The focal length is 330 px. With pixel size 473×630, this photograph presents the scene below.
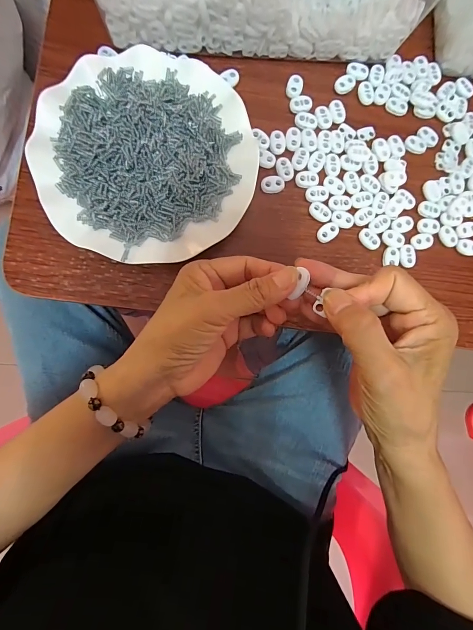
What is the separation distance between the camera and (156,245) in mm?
282

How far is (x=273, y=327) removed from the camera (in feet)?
0.78

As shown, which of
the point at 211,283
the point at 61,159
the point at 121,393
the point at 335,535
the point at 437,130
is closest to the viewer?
the point at 121,393

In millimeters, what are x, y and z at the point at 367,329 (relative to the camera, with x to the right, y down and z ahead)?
(72, 8, 183)

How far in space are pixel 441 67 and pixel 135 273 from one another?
1.236ft

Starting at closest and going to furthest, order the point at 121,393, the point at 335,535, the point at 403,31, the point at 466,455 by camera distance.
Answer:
the point at 121,393 → the point at 403,31 → the point at 335,535 → the point at 466,455

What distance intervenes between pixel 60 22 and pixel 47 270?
24.5 cm

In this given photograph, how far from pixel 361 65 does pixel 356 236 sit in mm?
174

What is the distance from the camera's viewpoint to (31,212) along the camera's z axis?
28.6 cm

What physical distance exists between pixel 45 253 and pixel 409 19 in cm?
38.5

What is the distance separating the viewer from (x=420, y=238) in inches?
12.80

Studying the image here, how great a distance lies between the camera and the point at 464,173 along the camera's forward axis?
0.34 meters

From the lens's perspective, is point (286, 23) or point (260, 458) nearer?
point (286, 23)

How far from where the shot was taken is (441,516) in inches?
9.07

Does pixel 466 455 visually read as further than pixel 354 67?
Yes

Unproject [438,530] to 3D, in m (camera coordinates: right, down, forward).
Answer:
(0.145, 0.154, 0.236)

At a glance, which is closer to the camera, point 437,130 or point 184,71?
point 184,71

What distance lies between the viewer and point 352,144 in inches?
12.74

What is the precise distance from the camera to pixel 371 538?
0.37 metres

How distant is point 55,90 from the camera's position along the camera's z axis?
275 millimetres

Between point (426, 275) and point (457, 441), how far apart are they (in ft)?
2.50

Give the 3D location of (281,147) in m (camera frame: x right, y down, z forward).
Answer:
(0.043, -0.161, 0.317)

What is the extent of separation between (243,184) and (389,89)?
0.19 m
